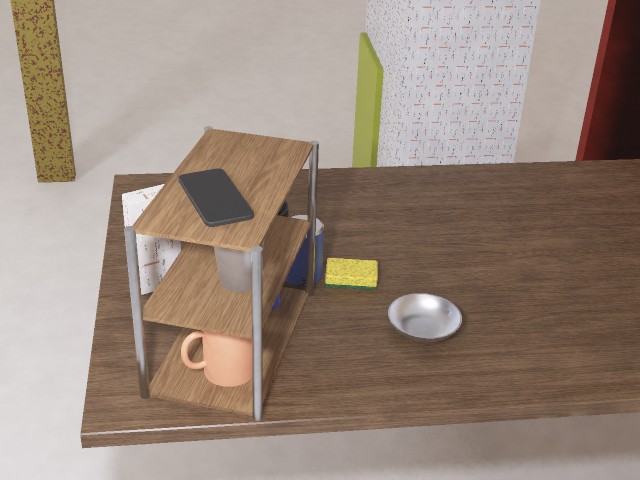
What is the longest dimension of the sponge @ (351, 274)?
It's 0.3 feet long.
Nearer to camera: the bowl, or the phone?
Closer: the phone
